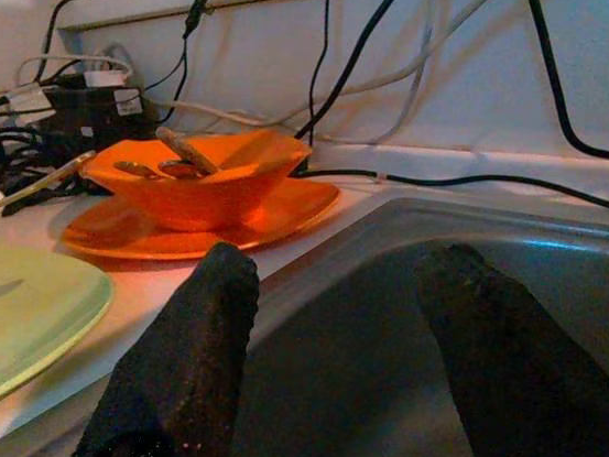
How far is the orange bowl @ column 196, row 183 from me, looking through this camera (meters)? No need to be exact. I'd say 0.29 meters.
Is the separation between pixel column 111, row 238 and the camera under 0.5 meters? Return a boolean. true
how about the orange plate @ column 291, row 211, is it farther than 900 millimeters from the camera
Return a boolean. false
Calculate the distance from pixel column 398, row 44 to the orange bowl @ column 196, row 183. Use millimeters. About 249 millimeters.
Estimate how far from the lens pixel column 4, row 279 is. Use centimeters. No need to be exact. It's roughly 25 centimeters from the lens.
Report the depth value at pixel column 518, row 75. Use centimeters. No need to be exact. 37 centimeters, roughly.
